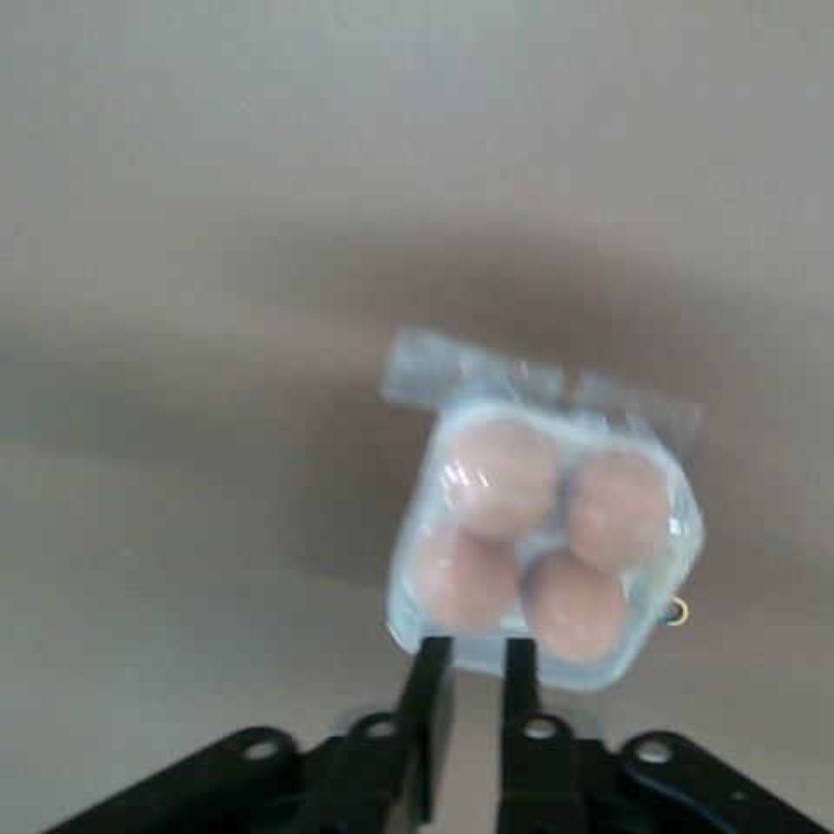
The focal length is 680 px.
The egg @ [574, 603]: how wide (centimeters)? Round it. The egg @ [574, 603] is approximately 4 cm in width.
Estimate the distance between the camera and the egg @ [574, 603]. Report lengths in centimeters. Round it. Along the camera's viewing axis, the egg @ [574, 603] is 26 cm out.
